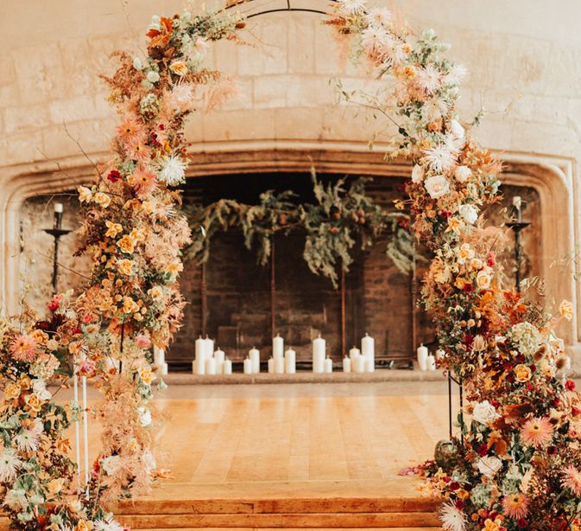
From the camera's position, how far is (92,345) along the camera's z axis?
3044 mm

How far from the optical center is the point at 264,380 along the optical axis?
631 centimetres

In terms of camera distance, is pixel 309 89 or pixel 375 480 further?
pixel 309 89

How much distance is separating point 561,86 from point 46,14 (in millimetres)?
4670

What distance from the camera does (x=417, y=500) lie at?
306 cm

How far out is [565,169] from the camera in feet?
20.4

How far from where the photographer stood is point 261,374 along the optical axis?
252 inches

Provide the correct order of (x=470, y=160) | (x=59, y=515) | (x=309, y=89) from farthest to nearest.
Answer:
(x=309, y=89) → (x=470, y=160) → (x=59, y=515)

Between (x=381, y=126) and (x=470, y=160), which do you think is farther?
(x=381, y=126)

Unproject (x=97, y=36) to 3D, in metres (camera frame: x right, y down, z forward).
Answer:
(-1.70, -2.02, 6.04)

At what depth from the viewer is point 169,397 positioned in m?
5.63

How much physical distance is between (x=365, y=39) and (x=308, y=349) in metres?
4.22

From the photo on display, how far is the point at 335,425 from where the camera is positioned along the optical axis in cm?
449

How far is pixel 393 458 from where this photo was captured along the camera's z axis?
146 inches

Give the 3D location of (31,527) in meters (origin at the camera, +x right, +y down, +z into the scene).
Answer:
(-1.04, 1.05, 2.74)

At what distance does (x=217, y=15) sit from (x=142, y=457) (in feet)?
6.94

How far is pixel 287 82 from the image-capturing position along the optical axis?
5947mm

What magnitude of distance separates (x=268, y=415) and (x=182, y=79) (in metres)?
2.53

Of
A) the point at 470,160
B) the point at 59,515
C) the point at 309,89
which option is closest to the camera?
the point at 59,515

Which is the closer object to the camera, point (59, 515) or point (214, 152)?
point (59, 515)

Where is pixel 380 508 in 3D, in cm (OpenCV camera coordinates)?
(40, 109, 307)

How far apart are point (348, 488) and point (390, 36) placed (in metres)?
2.15

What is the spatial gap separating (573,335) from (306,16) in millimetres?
3690
